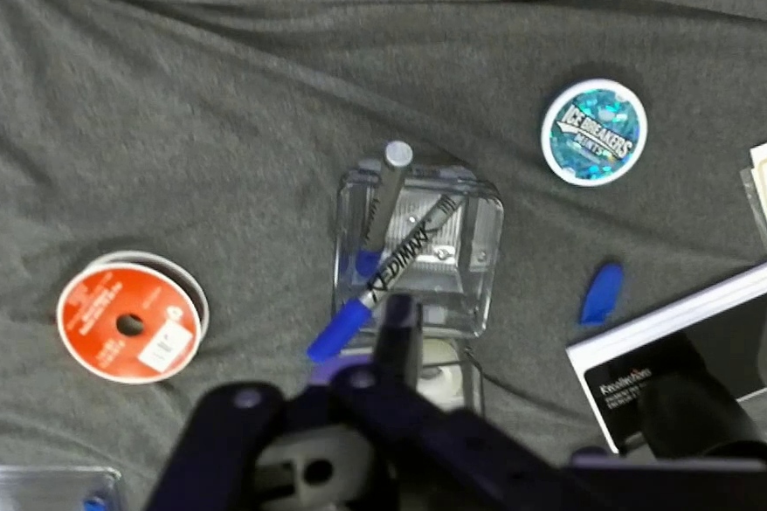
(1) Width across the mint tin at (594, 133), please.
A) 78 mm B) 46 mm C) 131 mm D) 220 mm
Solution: A
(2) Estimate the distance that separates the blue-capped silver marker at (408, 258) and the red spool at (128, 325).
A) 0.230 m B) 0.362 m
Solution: A
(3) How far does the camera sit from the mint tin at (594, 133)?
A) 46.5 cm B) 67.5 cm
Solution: A
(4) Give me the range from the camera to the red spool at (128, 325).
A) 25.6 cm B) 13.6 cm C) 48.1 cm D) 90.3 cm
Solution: C
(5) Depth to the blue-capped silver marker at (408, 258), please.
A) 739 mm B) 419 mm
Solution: B
